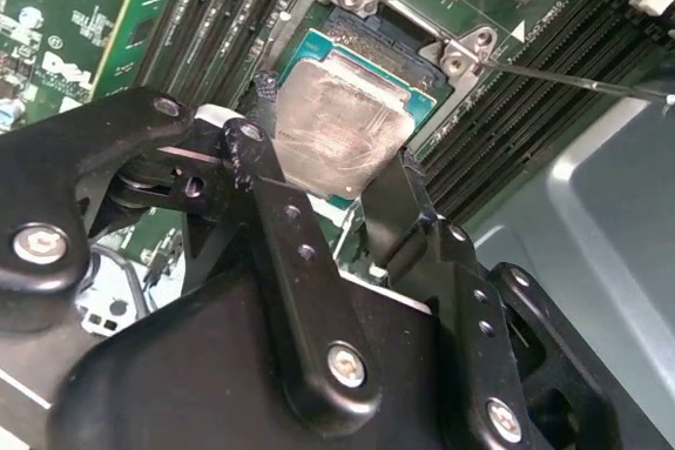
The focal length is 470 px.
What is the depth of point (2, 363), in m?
0.054
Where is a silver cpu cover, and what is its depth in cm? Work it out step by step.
Position in the image: (343, 120)
Opposite edges: (278, 96), (389, 158)
Size in pixels = √((389 − 278)² + (158 − 96)²) = 127 px
Actual size ≈ 4.0 cm
Depth = focal length × actual size / size in pixels = 470 × 4.0 / 127 = 14.8 cm
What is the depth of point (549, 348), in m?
0.095
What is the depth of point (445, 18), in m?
0.167
